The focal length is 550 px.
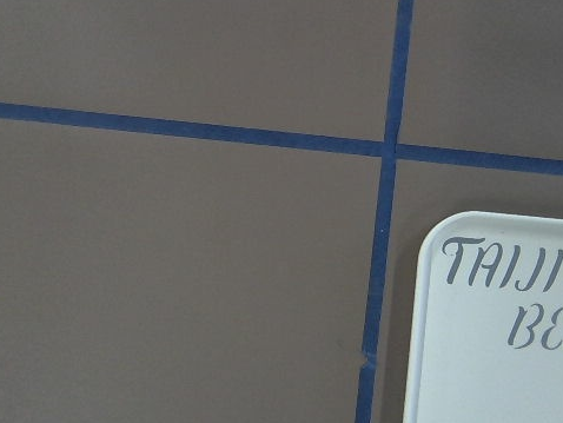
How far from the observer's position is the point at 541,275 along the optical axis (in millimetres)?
357

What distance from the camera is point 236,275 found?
1.165 ft

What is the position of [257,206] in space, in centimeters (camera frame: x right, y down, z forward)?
(-1.6, -0.3, 35.4)

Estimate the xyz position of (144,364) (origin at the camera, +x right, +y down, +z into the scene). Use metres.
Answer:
(-0.089, 0.099, 0.356)

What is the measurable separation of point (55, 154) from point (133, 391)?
0.161 m

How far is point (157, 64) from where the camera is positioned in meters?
0.349

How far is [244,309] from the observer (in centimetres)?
35.6

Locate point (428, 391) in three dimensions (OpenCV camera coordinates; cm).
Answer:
(9.4, 11.6, 35.8)

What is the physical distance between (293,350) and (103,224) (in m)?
0.148

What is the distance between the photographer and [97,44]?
0.348 metres

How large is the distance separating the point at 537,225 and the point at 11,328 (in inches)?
13.58

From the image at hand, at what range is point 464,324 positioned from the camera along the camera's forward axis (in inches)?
14.05

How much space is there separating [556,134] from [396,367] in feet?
0.598

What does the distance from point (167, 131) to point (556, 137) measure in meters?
0.251

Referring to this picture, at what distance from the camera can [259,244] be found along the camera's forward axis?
355 mm

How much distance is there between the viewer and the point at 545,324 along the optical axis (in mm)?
358

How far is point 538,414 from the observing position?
1.182ft

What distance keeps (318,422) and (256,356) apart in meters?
0.059
